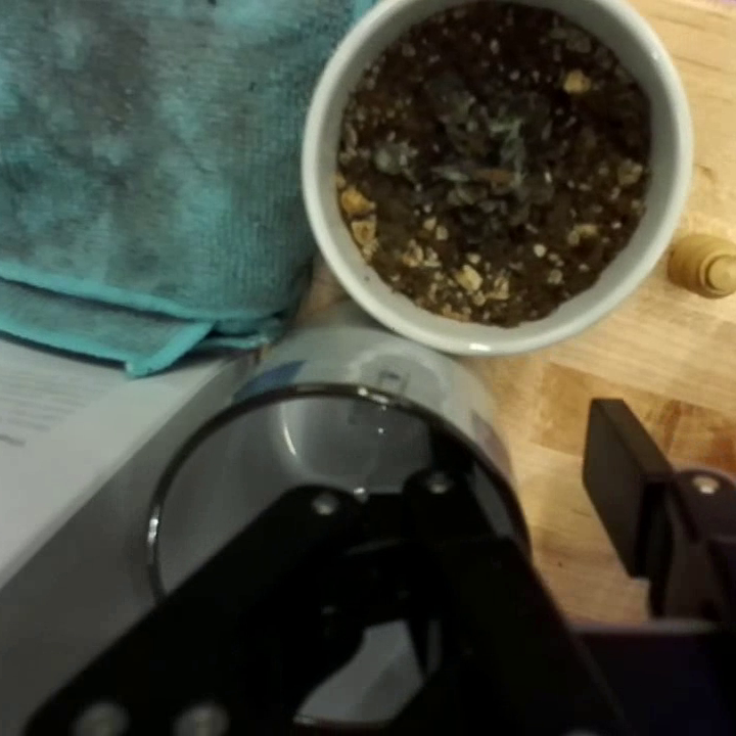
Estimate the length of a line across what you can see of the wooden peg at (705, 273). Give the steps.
Actual span ≈ 1.5 cm
Endpoints: (699, 294), (716, 236)
Span in the image = √((716 − 699)² + (294 − 236)²) = 60 px
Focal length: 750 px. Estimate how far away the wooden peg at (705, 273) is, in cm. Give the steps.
Depth = focal length × actual span / span in the image = 750 × 1.5 / 60 = 18.8 cm
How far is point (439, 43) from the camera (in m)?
0.17
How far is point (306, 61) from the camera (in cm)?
18.3
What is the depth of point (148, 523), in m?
0.15
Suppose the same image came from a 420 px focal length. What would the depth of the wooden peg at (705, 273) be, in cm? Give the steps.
Depth = focal length × actual span / span in the image = 420 × 1.5 / 60 = 10.5 cm
